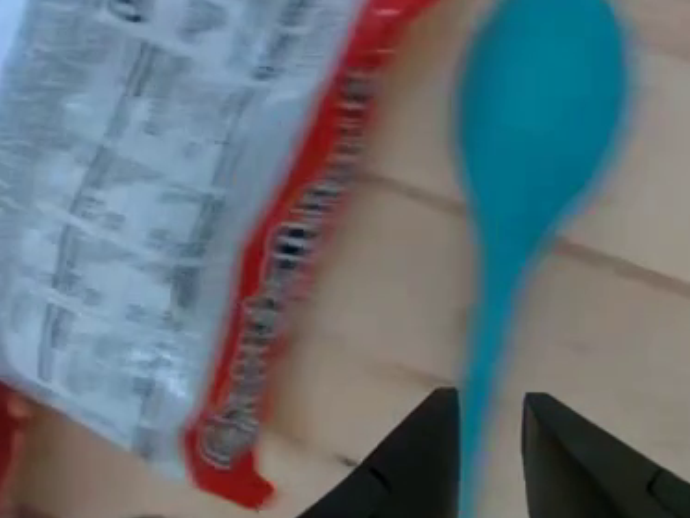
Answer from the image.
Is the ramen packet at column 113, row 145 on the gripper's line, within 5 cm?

nope

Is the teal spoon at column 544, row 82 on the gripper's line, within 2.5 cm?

nope

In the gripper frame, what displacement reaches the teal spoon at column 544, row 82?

right by 1.3 cm, up by 5.7 cm, forward by 4.2 cm

